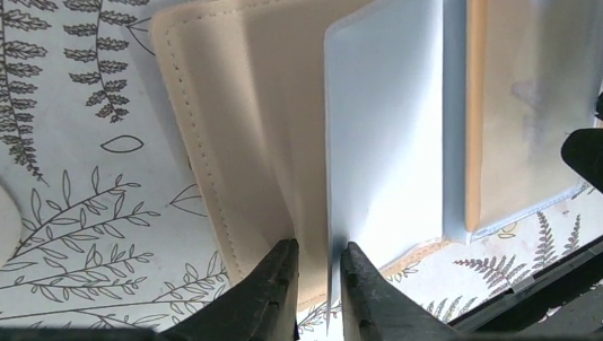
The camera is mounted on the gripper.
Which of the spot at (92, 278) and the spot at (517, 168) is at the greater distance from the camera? spot at (517, 168)
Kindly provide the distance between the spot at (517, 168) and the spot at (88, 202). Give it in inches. 5.3
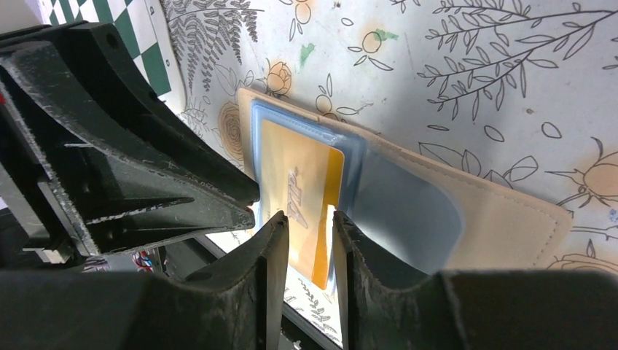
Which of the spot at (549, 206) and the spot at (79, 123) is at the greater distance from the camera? spot at (79, 123)
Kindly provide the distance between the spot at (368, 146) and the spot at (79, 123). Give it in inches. 4.6
